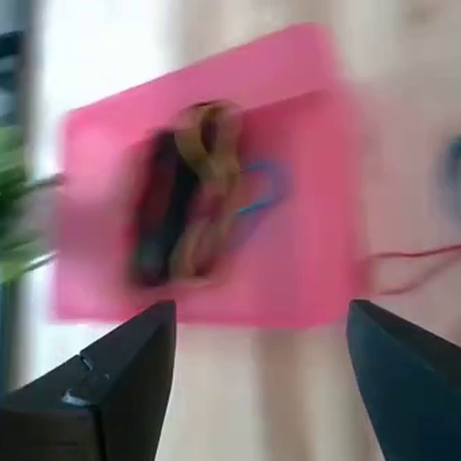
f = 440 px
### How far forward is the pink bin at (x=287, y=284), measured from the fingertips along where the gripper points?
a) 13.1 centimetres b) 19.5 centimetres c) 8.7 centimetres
b

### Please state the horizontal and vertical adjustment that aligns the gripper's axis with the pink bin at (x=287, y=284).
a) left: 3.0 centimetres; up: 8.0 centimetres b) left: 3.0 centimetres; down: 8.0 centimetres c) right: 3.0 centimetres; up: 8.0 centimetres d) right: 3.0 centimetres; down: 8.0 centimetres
d

